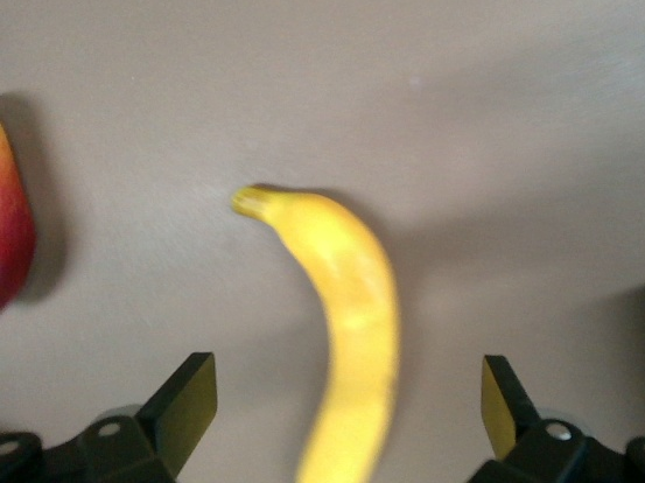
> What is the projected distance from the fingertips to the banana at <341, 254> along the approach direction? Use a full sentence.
The axial distance from the jaws to the banana at <341, 254> is 6.0 centimetres.
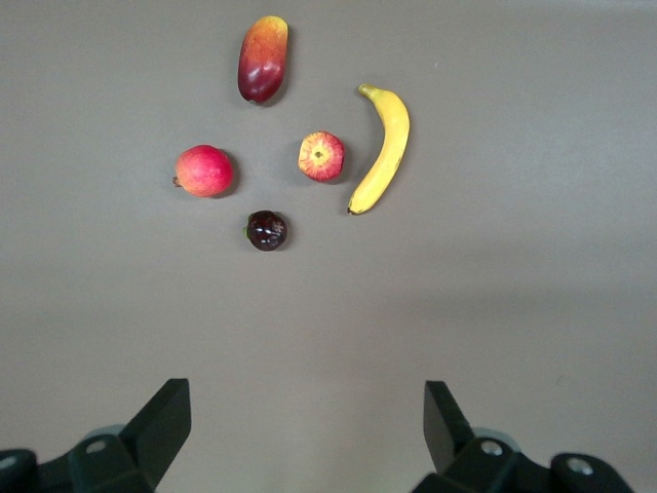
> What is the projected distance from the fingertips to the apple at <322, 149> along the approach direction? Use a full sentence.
The axial distance from the jaws to the apple at <322, 149> is 40.2 centimetres.
